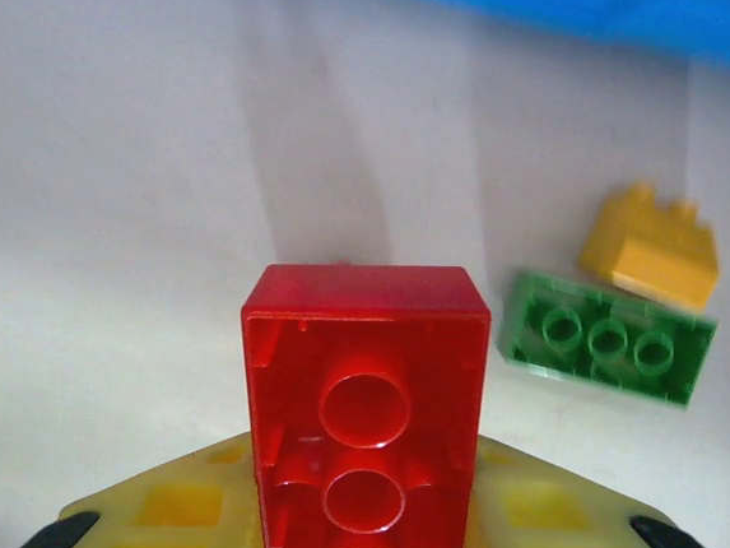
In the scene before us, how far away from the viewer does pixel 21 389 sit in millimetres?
208

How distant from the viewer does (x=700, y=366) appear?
168mm

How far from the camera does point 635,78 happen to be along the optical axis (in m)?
0.18

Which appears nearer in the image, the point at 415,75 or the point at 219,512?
the point at 219,512

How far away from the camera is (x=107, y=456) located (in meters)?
0.21

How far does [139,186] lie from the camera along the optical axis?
0.636ft

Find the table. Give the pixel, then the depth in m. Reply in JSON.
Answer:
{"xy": [106, 230], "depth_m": 0.197}

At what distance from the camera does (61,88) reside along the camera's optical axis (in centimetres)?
19.1

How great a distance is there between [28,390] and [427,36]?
215mm

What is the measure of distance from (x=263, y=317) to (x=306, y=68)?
0.15 m

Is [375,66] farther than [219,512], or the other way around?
[375,66]

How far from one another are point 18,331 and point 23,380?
0.02 m

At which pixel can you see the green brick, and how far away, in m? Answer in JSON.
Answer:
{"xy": [608, 338], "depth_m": 0.173}

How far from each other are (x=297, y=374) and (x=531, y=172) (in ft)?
0.48

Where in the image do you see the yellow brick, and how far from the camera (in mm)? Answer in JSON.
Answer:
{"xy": [652, 249], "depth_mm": 157}

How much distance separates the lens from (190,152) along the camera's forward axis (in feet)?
0.63

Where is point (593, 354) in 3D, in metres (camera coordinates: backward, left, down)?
(-0.173, -0.079, 0.028)

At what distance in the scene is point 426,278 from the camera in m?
0.08

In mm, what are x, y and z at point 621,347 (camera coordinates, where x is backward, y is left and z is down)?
(-171, -87, 25)

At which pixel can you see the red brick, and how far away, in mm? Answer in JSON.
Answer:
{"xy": [367, 395], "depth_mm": 67}
